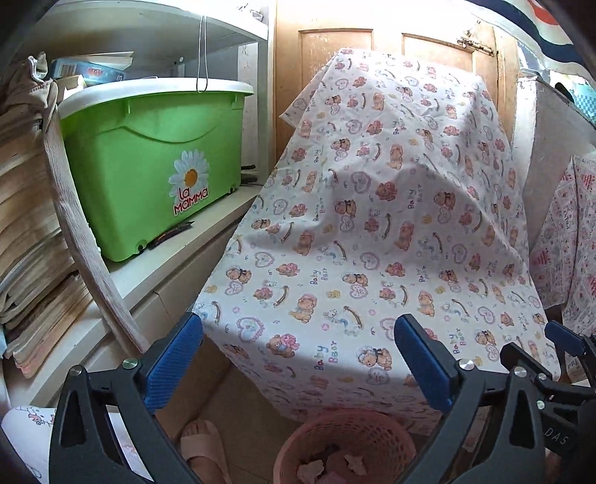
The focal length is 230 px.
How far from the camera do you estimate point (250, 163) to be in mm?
625

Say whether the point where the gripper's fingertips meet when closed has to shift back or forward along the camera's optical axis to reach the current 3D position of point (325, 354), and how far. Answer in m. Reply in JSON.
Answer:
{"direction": "forward", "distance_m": 0.084}

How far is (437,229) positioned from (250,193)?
0.427m

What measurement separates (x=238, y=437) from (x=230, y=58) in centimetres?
100.1

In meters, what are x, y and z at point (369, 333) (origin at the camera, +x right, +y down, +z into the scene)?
(0.083, 0.096, 0.237)

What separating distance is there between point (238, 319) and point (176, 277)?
16.5 cm

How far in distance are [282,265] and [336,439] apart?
0.429m

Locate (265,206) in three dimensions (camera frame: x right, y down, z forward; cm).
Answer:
(-6.0, -8.0, 43.1)

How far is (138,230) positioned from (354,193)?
0.353 metres

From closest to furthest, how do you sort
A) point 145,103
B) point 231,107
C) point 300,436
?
point 145,103 → point 300,436 → point 231,107

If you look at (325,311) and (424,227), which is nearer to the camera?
(325,311)

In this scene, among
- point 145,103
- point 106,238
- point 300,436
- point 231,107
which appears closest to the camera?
point 145,103

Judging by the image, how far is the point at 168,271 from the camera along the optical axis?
1.053 ft

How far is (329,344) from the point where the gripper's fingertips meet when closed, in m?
0.121

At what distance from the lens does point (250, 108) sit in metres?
0.536

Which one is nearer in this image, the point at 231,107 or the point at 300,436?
the point at 300,436

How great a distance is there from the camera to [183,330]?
0.087 m

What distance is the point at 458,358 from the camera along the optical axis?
0.625 ft

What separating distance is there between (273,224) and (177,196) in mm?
185

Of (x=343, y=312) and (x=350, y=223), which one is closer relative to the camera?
(x=343, y=312)

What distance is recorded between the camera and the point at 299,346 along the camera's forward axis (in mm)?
224

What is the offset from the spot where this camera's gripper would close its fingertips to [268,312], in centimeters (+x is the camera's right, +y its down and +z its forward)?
(-3.3, 4.1, 13.2)

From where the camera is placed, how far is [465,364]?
0.057m

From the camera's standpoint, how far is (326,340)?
0.230 metres

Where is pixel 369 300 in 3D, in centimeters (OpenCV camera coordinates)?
(9.5, 6.7, 28.2)

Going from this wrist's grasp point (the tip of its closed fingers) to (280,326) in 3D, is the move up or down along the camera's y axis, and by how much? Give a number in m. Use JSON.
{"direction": "down", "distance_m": 0.052}

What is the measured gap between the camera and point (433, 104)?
333 millimetres
